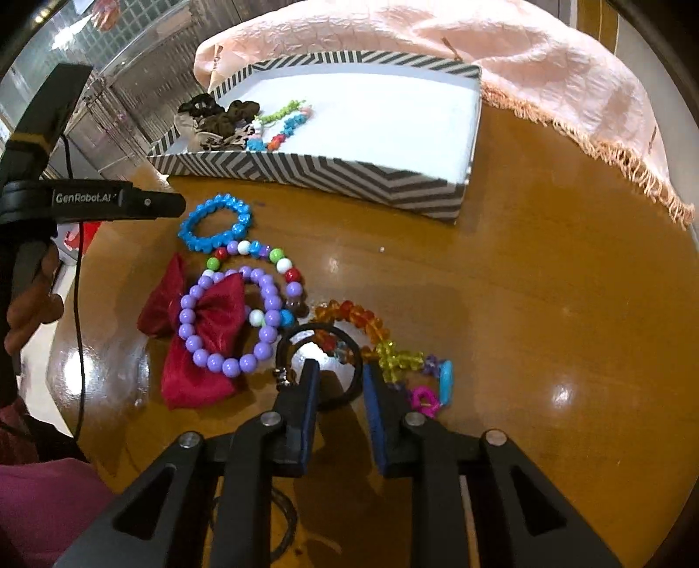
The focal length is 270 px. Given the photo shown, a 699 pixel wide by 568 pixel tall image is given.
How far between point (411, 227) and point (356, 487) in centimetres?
15.0

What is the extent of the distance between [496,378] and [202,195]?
26.7 centimetres

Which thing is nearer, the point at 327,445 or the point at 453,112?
the point at 327,445

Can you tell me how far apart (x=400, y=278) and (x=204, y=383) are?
120 millimetres

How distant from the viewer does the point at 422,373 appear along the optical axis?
0.404ft

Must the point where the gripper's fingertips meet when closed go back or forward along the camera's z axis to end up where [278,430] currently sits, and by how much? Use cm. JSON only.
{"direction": "back", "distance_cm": 5.5}

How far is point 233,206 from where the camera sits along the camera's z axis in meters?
0.18

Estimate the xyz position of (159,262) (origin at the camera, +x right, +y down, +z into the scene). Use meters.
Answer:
(-0.153, -0.031, 0.191)

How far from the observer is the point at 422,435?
6.9 cm

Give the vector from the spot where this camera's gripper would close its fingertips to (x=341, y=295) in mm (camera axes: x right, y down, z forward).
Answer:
(1, -38, 19)

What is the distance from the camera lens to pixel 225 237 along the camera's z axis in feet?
0.56

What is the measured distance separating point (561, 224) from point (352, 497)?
0.722 ft

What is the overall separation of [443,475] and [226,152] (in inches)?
8.89

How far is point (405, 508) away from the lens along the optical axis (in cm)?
9.7

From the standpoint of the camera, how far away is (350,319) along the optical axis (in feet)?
0.45

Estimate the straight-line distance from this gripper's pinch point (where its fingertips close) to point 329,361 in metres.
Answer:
0.008

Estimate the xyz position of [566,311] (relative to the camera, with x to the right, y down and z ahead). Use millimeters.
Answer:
(137, 8, 117)

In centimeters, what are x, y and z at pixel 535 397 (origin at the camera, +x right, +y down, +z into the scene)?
(10.3, 5.2, 10.5)

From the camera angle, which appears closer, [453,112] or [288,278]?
[288,278]

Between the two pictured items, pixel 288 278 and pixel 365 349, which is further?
pixel 288 278

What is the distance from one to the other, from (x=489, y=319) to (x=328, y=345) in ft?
0.29

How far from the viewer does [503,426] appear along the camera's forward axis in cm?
10.4

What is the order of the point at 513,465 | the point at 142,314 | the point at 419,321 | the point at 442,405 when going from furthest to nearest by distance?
the point at 142,314, the point at 419,321, the point at 442,405, the point at 513,465

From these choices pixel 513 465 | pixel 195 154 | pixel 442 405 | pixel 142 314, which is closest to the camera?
pixel 513 465

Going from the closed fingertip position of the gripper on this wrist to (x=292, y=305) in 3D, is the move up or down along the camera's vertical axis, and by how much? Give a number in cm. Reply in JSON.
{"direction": "up", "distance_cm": 3.3}

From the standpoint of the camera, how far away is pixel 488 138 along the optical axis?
7.19 inches

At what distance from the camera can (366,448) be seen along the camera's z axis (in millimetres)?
114
